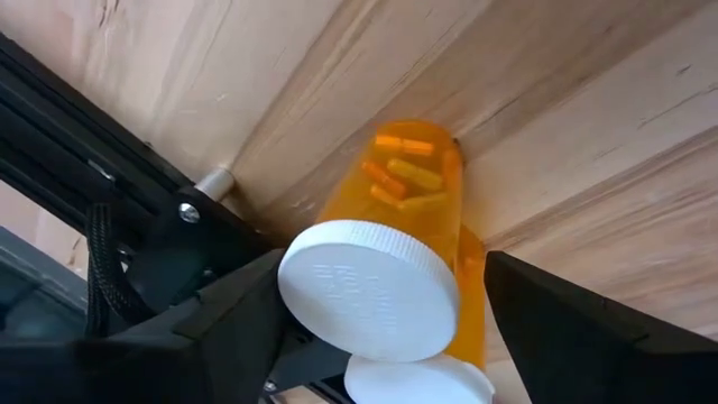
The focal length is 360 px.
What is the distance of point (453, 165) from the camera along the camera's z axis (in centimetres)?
12.7

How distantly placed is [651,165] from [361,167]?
99 mm

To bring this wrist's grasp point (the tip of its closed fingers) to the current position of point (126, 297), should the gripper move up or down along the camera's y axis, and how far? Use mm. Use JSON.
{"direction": "down", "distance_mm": 21}

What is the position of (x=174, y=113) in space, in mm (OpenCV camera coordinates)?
(-86, -42, 166)

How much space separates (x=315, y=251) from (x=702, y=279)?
161mm

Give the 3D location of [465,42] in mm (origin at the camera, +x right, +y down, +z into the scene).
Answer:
(33, -52, 115)

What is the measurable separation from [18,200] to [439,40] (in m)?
0.296

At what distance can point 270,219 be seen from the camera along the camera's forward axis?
0.630ft

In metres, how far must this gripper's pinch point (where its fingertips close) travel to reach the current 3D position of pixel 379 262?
0.030

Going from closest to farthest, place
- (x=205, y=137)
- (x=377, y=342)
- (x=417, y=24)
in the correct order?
(x=377, y=342), (x=417, y=24), (x=205, y=137)

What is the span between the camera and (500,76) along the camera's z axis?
11.9cm

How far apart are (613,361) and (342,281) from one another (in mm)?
54

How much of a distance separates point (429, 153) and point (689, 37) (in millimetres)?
77

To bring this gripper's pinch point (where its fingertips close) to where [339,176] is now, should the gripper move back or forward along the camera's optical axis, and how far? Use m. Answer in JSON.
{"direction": "forward", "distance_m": 0.053}

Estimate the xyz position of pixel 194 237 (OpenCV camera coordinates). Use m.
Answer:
(-0.078, 0.015, 0.170)

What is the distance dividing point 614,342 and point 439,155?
0.077 metres

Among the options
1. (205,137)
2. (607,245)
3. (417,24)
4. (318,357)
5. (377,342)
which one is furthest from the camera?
(318,357)

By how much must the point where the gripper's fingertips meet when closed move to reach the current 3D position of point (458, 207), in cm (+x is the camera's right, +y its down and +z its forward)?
(2.2, -1.8, 0.9)

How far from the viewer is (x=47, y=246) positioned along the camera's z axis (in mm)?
281

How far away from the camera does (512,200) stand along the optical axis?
0.480 feet

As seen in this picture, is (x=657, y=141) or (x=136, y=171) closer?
(x=657, y=141)

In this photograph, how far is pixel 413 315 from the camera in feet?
0.287

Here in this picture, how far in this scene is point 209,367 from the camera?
60 millimetres

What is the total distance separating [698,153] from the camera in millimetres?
116

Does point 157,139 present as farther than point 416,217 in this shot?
Yes

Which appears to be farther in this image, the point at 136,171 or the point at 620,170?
the point at 136,171

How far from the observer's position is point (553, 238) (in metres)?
0.152
